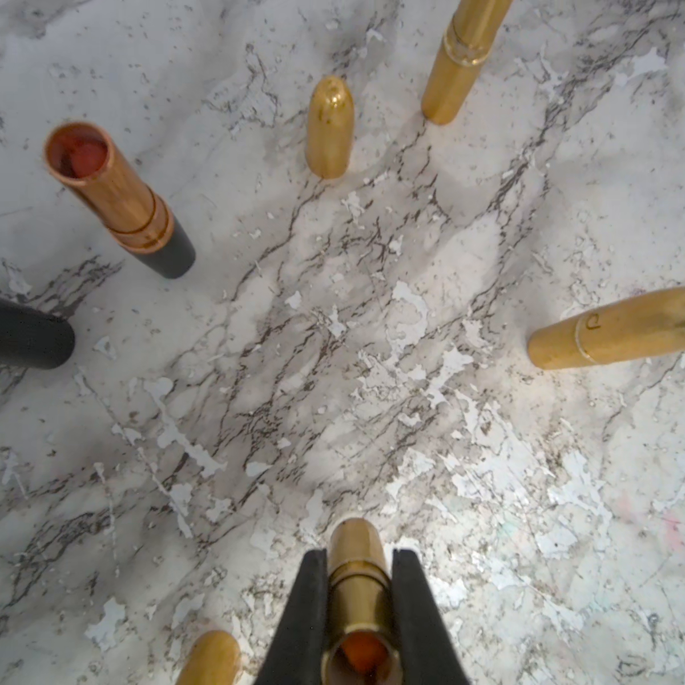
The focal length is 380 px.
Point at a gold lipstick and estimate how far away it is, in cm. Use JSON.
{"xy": [451, 67], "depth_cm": 14.9}
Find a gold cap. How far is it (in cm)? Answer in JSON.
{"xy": [329, 144], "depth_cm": 14.8}
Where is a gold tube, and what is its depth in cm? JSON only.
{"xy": [660, 322], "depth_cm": 11.1}
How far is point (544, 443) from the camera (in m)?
0.17
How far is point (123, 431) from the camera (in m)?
0.15
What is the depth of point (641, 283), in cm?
18.0
